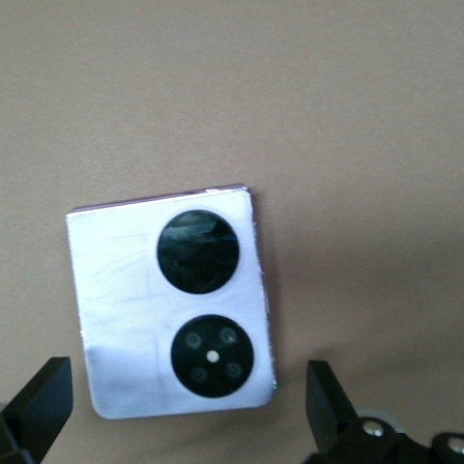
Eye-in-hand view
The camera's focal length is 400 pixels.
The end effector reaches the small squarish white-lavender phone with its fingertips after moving 0.7 cm left, 3.3 cm up and 0.7 cm back.
